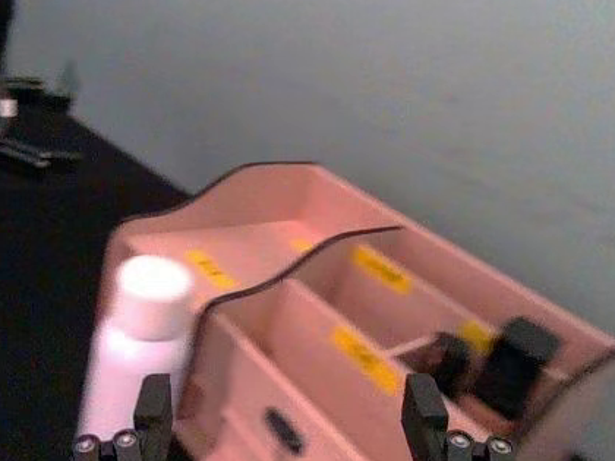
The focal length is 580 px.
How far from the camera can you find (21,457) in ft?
1.044

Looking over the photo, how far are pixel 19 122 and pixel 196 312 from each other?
1.933 ft

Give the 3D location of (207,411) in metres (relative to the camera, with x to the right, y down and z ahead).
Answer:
(-0.063, 0.114, 0.361)

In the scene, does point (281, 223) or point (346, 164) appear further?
point (346, 164)

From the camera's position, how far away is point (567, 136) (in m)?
0.448

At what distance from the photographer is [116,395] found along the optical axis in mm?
260

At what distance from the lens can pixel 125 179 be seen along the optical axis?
2.335ft

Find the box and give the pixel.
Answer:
(382,341)

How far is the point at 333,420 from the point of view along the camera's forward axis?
354 millimetres

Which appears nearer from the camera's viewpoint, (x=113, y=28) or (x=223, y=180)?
(x=223, y=180)

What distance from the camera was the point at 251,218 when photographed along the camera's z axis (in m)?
0.487

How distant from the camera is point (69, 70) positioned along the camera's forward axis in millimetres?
870

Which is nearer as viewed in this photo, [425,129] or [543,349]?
[543,349]

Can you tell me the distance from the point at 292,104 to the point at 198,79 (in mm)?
152

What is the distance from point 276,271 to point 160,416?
0.284 m

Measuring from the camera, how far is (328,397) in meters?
0.356

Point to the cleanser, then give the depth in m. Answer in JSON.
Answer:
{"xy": [141, 349], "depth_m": 0.254}

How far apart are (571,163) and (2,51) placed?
964 millimetres

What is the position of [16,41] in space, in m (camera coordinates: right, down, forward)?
(-0.512, -0.334, 0.965)
